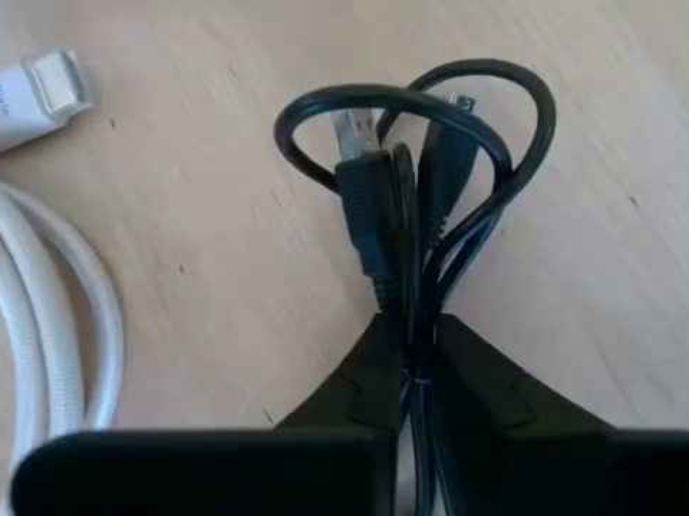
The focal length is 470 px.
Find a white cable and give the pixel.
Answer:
[3, 287]

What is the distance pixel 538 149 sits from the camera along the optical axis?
0.104 metres

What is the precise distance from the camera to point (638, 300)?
0.346 ft

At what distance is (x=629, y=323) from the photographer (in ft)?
0.347

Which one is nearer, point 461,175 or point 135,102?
point 461,175

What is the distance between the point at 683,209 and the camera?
0.341 ft

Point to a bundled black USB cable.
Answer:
(411,171)

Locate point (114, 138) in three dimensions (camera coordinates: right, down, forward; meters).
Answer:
(-0.065, -0.034, 0.136)

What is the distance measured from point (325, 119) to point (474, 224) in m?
0.049

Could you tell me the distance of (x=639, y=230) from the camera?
0.347 feet

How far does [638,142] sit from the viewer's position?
106 millimetres

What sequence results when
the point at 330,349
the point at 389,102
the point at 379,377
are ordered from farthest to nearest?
the point at 330,349, the point at 389,102, the point at 379,377

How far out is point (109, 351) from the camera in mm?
131

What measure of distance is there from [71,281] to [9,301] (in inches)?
0.61

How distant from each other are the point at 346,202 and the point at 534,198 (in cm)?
4.7

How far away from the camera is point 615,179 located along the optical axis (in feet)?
0.352

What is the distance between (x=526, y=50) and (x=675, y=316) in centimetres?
7.3

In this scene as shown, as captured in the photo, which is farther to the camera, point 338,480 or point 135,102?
point 135,102

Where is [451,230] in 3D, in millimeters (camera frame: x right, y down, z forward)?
(24, -6, 105)
